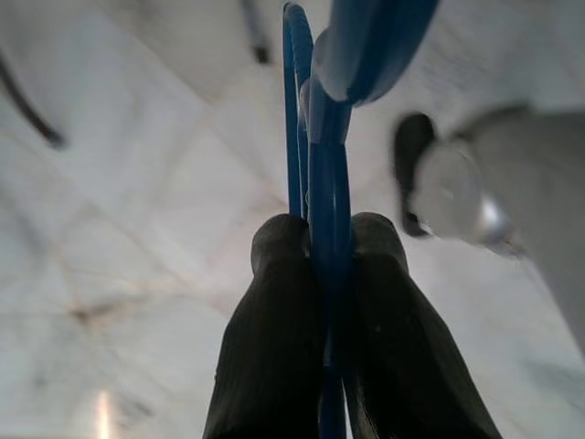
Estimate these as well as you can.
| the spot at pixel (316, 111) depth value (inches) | 2.8 |
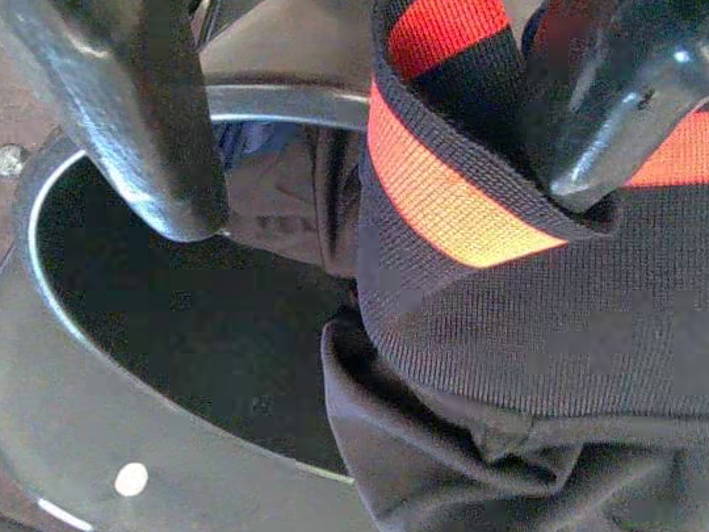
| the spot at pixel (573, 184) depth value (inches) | 2.9 |
